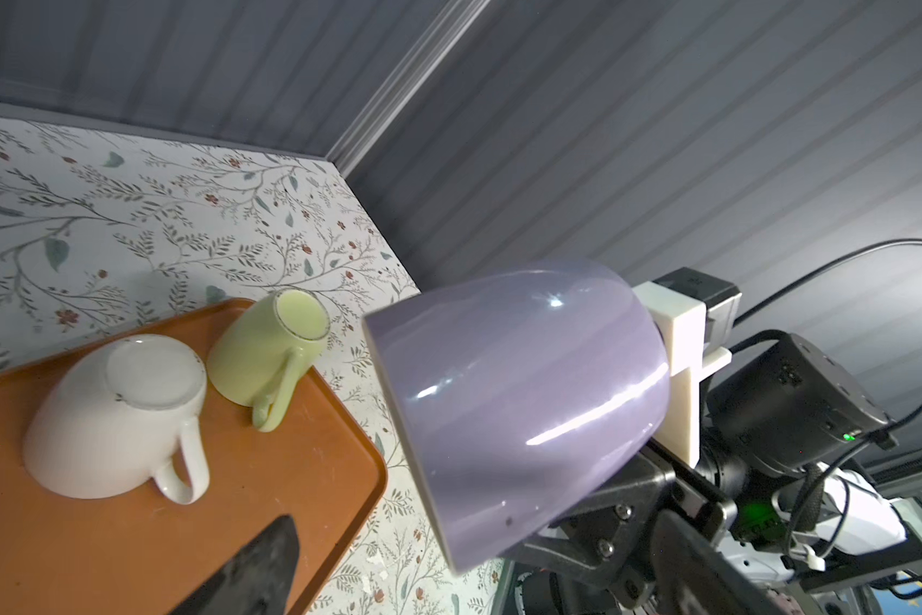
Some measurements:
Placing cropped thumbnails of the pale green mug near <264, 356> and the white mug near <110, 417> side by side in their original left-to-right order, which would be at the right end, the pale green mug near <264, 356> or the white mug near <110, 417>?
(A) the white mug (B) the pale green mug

(B) the pale green mug

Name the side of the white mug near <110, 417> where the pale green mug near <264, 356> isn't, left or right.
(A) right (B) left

(B) left

